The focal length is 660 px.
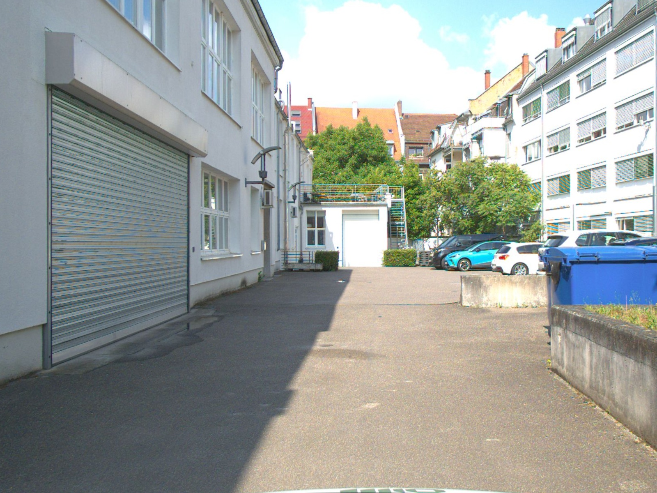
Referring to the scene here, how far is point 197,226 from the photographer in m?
15.0

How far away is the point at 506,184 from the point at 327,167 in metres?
26.3

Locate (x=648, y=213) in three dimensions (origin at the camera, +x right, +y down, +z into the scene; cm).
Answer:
(1698, -166, 3445)

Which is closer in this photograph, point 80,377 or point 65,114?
point 80,377

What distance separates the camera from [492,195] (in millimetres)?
48222

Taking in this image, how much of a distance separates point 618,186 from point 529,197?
34.9 feet

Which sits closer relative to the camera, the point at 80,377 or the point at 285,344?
the point at 80,377

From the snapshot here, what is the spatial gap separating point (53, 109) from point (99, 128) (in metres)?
1.38

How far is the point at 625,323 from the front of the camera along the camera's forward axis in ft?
18.9

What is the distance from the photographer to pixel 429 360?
8261mm

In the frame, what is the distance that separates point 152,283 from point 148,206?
4.30 ft

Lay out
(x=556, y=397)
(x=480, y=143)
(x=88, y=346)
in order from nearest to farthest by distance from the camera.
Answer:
(x=556, y=397), (x=88, y=346), (x=480, y=143)

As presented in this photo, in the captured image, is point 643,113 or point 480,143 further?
point 480,143

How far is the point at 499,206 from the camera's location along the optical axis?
47634 millimetres

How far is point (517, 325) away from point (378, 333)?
96.5 inches

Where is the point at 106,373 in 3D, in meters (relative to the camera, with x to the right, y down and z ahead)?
(-2.55, 1.39, 7.76)

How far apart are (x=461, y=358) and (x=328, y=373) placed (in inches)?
71.1

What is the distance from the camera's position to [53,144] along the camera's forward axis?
26.7 ft

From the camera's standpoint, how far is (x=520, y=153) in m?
54.4

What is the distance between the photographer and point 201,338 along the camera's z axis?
10717mm

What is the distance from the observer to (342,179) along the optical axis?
70.3 m

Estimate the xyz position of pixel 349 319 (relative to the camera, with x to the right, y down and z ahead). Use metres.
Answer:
(0.41, 1.33, 12.74)

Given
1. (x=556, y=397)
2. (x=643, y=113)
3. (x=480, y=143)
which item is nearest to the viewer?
(x=556, y=397)
